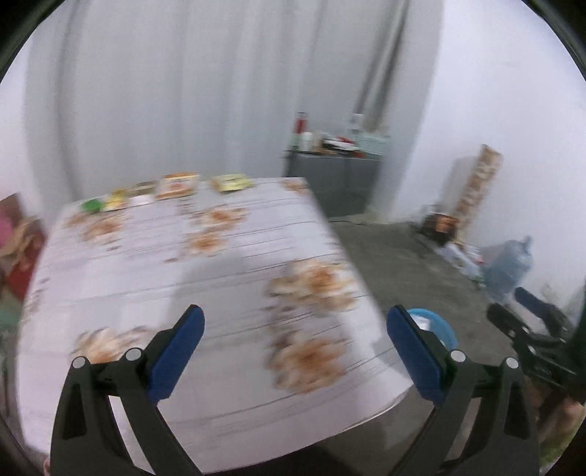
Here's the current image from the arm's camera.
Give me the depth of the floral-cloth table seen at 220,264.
34.0 cm, roughly.
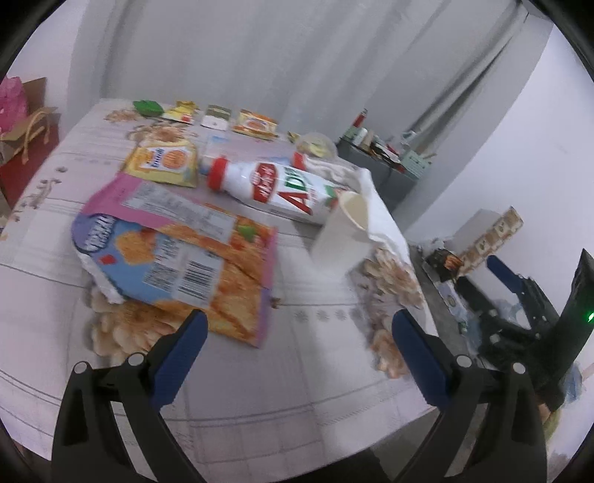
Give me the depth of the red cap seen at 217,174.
24.4 cm, roughly.
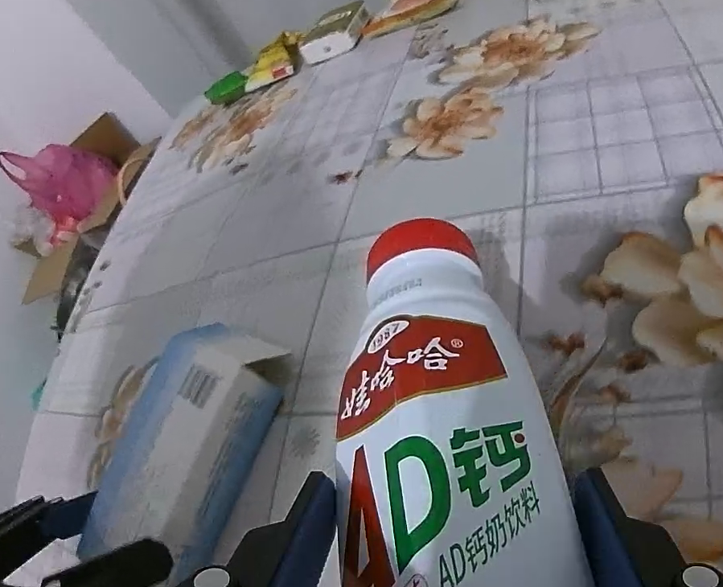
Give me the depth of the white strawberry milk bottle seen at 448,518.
8.4 cm, roughly.
